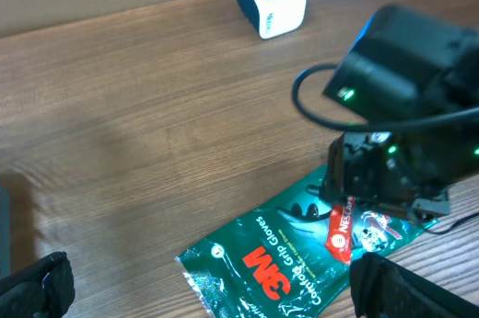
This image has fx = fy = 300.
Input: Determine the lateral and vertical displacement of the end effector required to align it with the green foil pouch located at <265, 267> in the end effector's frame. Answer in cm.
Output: Go 5.6 cm right and 18.0 cm down.
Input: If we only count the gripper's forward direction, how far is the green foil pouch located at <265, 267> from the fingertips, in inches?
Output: 6.9 in in the pointing direction.
